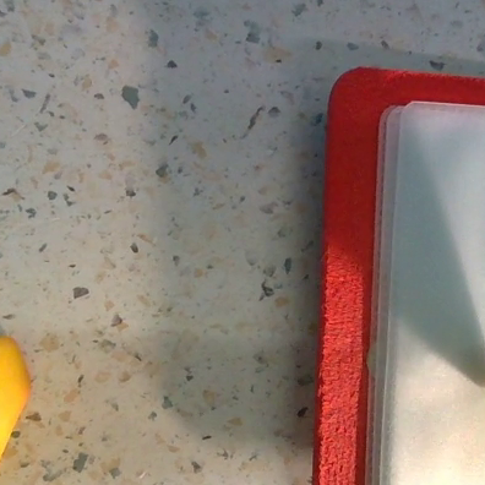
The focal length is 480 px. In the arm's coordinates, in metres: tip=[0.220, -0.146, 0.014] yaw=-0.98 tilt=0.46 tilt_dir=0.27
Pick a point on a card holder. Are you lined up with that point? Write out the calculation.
Card holder: pixel (350, 265)
Going straight down, the gripper lands at: (248, 354)
Error right in the image: about 0.020 m
Error up in the image: about 0.019 m
Image right, in the arm's axes = (cos(yaw), sin(yaw)) = (cos(-0.98), sin(-0.98)) = (0.557, -0.830)
Image up, in the arm's axes = (-sin(yaw), cos(yaw)) = (0.830, 0.557)
Move = error right * image right + error up * image up = 0.020 * (0.557, -0.830) + 0.019 * (0.830, 0.557) = (0.027, -0.006) m
Target = tip + move = (0.220, -0.146) + (0.027, -0.006) = (0.247, -0.152) m
Distance to move = sqrt(0.027^2 + (-0.006)^2) = 0.028 m
Lined up (within 0.02 m)? 0.028 >= 0.02, so no
